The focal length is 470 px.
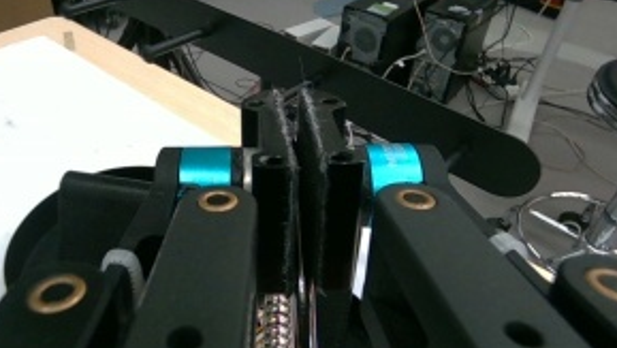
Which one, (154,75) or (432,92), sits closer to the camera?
(154,75)

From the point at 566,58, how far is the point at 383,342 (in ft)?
8.01

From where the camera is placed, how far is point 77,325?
0.05 m

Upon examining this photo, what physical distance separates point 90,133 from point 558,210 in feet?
4.29

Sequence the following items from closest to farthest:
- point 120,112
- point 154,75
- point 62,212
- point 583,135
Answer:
point 62,212 < point 120,112 < point 154,75 < point 583,135

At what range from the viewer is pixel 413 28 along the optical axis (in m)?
1.61

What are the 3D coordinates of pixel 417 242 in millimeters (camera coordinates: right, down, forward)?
(15, 10, 68)

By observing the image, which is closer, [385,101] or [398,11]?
[385,101]

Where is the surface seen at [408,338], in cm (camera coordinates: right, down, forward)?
(1.5, 2.5, 7.3)

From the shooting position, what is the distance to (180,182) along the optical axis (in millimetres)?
89

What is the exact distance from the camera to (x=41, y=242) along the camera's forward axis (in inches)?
13.00

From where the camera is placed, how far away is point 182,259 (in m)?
0.06

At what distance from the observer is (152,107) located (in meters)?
0.48

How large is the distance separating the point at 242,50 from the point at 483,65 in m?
1.92

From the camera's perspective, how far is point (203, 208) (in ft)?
0.24

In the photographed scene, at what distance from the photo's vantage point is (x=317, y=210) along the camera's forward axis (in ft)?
0.30

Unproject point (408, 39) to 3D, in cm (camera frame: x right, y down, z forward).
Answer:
(33.7, -46.1, 162.0)

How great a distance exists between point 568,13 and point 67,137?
1.53m

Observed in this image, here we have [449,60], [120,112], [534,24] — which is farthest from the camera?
[534,24]

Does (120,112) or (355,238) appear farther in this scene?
(120,112)

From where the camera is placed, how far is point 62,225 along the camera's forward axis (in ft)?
0.91

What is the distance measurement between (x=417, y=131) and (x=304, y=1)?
242.7 cm

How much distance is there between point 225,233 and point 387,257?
0.03 metres
